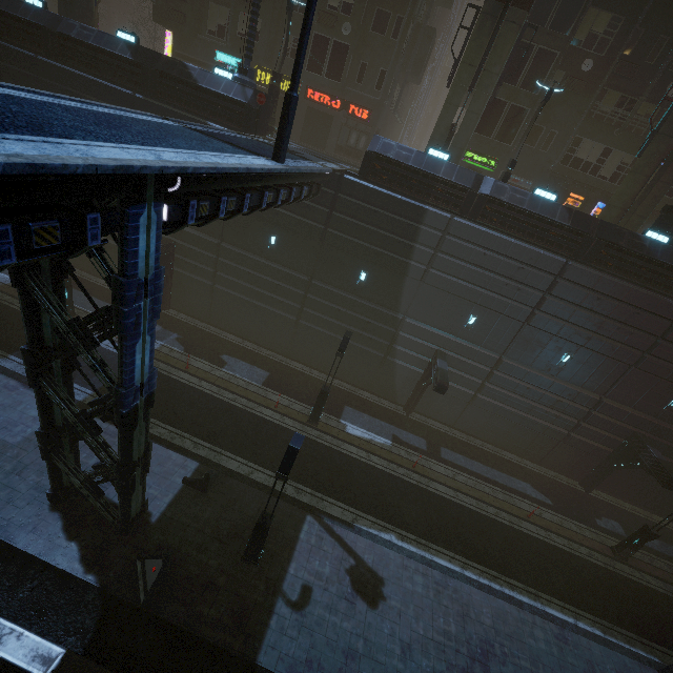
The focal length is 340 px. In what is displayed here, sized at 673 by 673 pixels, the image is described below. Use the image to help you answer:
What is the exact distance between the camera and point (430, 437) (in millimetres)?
20750

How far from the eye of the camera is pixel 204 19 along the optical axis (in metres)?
25.3

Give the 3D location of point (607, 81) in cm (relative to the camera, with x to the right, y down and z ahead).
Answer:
(1730, -1629, 2150)

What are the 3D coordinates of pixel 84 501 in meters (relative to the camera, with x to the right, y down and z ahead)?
(-8.96, 5.85, 11.97)

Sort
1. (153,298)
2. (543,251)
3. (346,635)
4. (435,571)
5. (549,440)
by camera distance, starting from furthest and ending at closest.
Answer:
(549,440) → (543,251) → (435,571) → (346,635) → (153,298)

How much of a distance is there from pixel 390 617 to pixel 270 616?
429 cm

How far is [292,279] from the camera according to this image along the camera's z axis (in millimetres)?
20250

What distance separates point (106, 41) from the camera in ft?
58.3

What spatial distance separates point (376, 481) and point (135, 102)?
77.2ft

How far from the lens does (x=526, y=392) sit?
1988 cm

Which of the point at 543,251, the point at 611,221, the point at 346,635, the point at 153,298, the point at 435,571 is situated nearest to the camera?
the point at 153,298

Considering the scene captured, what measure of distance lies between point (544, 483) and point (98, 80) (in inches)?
1345

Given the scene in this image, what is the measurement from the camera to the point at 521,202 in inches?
649

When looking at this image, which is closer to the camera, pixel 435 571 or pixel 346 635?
pixel 346 635

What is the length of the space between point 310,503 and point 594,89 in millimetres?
30169

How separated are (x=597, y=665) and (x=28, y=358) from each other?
2181 centimetres

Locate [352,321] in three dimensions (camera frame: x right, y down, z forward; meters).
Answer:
(0.99, -0.93, 20.52)

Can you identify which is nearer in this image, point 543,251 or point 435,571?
point 435,571

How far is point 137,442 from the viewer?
380 inches

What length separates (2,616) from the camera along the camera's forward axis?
932cm

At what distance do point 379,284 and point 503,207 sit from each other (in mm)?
7257

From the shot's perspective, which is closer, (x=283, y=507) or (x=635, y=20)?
(x=283, y=507)

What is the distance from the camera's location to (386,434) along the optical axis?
777 inches
